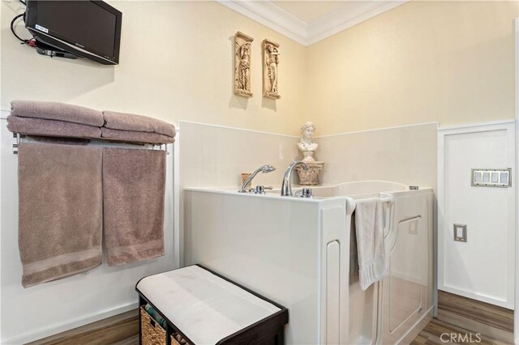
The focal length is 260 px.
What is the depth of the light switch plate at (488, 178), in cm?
163.8
